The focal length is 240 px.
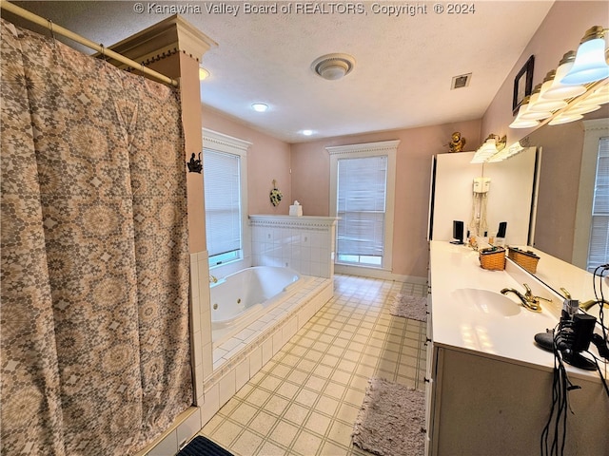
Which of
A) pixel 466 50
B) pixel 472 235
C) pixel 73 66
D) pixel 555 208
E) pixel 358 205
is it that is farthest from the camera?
pixel 358 205

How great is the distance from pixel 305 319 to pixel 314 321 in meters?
0.12

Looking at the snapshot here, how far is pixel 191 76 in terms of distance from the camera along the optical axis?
1.29 m

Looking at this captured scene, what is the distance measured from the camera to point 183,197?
1.27m

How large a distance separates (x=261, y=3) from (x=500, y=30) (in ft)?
4.87

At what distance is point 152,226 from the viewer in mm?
1157

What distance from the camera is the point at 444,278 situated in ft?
5.32

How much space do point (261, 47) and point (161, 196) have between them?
1.27 meters

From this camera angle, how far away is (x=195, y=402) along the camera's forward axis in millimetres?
1395

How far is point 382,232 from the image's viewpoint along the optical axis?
398 cm

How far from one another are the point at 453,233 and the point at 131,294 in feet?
10.5

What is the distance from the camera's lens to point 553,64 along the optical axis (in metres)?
1.29

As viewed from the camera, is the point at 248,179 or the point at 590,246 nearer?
the point at 590,246

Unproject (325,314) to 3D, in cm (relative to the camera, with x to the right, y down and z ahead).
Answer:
(25, 101, 279)

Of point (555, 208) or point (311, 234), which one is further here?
point (311, 234)

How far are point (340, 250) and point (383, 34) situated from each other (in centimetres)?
322

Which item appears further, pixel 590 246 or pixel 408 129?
pixel 408 129

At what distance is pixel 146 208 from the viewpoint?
1.13 m

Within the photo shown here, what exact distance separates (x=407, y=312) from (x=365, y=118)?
248cm

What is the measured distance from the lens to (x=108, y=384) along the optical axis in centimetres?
101

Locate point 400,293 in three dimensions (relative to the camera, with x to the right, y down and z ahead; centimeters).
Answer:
(135, 92, 341)

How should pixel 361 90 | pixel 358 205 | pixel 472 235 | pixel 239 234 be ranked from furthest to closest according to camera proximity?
pixel 358 205, pixel 239 234, pixel 472 235, pixel 361 90

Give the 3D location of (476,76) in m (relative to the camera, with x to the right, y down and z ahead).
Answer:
(1.48, -1.30, 2.07)
